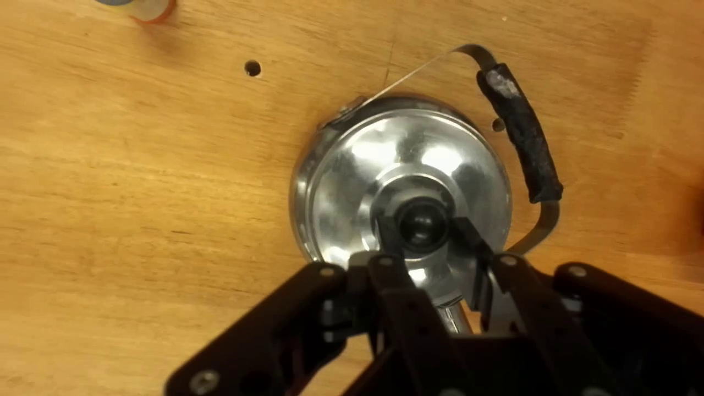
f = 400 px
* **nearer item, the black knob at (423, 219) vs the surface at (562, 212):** The black knob at (423, 219).
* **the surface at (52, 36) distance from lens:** 22.2cm.
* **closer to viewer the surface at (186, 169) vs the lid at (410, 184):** The lid at (410, 184).
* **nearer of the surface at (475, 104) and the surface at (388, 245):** The surface at (388, 245).
